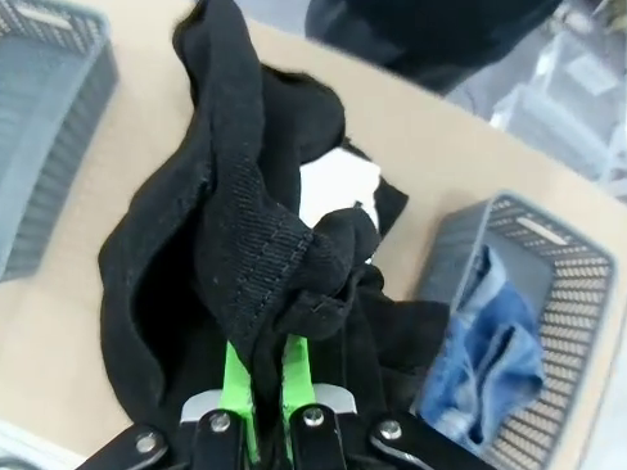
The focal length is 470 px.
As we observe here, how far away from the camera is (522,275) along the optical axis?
0.613 metres

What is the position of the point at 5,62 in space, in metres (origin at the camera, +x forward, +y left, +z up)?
(0.492, 0.401, 0.231)

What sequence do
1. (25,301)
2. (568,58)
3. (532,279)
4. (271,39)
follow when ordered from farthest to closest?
(568,58), (532,279), (271,39), (25,301)

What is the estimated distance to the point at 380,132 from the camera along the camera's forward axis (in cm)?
58.8

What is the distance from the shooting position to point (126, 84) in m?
0.529

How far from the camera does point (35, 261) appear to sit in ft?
1.563

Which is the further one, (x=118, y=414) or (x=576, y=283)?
(x=576, y=283)

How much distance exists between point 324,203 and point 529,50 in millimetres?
1661

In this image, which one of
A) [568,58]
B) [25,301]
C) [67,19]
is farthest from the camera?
[568,58]

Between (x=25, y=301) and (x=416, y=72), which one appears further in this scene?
(x=416, y=72)

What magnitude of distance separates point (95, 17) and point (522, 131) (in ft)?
5.107

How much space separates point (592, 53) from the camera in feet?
5.712

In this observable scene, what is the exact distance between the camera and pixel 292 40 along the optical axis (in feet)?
1.880

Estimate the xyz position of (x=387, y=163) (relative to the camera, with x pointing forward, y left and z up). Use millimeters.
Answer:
(587, -94, 91)

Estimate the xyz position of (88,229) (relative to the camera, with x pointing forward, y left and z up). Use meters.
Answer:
(0.512, 0.267, 0.008)

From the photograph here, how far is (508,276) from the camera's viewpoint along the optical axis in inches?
23.96

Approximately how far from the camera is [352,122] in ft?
1.903

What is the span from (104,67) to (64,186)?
5.73 inches

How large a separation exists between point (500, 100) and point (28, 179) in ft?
5.316

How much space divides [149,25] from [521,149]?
0.540 m

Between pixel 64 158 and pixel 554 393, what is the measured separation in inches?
25.57

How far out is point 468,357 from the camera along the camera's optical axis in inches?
18.63

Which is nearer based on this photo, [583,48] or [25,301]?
[25,301]
